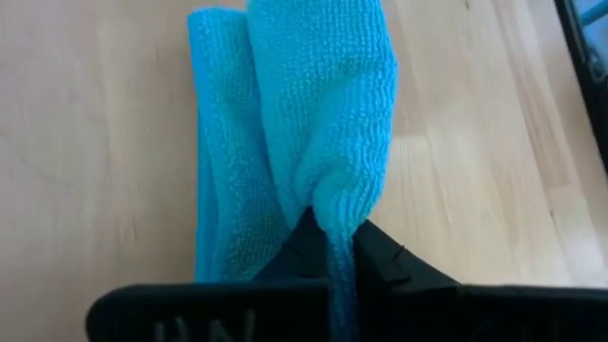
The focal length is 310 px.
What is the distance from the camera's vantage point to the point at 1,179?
0.083m

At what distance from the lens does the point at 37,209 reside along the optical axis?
0.279ft

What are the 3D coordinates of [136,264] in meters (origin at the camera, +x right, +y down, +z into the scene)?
(-0.052, 0.028, 0.093)

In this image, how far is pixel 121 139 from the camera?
97mm

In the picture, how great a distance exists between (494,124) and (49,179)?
0.721 ft

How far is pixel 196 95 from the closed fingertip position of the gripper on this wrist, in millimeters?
69

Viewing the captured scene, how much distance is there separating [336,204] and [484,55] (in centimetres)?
17.8

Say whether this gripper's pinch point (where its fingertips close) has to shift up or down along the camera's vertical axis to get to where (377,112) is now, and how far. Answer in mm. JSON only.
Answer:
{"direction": "up", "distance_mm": 39}

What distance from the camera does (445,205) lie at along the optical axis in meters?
0.157

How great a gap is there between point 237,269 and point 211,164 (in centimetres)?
3.6

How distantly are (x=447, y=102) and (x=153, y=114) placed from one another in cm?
15.2

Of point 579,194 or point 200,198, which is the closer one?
point 200,198

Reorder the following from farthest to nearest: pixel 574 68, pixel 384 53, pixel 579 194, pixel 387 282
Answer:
pixel 574 68
pixel 579 194
pixel 384 53
pixel 387 282

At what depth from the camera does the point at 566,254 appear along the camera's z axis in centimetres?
19.9

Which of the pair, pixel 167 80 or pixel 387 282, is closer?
pixel 387 282

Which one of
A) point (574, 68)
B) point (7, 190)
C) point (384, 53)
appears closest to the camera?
point (7, 190)

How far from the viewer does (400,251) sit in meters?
0.073

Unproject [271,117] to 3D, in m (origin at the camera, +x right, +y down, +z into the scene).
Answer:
(-0.012, -0.020, 0.106)

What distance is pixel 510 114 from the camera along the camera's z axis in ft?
0.661

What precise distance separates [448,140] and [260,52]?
4.50 inches

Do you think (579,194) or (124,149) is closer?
(124,149)

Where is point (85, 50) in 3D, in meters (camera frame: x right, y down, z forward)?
(-0.071, -0.040, 0.098)

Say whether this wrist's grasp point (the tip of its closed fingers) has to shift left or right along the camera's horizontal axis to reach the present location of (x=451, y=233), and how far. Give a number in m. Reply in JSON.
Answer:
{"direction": "right", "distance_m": 0.063}

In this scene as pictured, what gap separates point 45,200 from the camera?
86mm

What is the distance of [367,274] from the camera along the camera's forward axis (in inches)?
2.67

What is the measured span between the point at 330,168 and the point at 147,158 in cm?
5.9

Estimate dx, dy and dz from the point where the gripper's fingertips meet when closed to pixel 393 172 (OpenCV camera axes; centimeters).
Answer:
(3.1, -2.0, 3.6)
